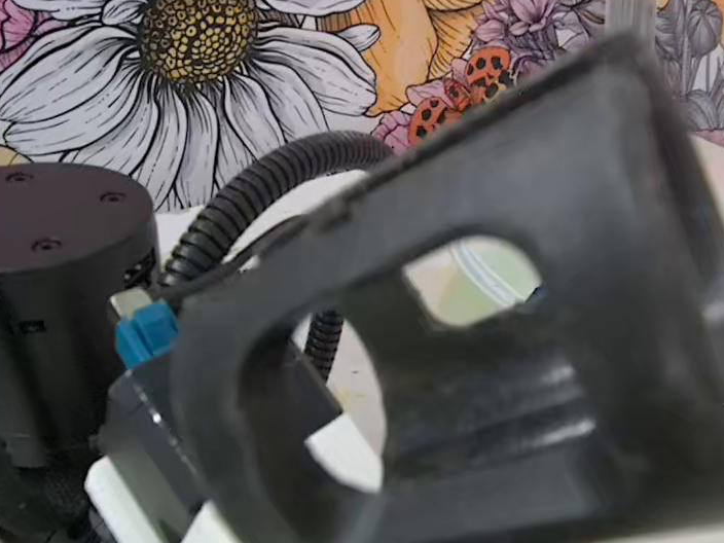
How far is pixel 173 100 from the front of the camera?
0.65 meters

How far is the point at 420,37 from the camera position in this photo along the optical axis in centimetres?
68.5

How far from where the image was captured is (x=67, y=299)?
0.19 metres

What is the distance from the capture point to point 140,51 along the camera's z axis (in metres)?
0.62

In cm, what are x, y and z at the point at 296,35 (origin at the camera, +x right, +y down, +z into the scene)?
(-5.2, -19.8, 65.2)

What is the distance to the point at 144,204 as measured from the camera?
0.700 ft

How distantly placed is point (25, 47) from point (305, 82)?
0.22m

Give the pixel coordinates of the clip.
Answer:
(473, 385)

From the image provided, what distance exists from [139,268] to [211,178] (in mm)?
495

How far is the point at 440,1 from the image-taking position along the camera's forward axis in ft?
2.22

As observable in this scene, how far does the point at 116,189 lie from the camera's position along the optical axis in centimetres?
22.1

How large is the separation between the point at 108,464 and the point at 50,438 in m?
0.07

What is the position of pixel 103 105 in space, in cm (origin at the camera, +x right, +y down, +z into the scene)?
(-20.8, -12.8, 63.1)

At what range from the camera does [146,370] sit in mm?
122

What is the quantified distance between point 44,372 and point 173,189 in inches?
19.88
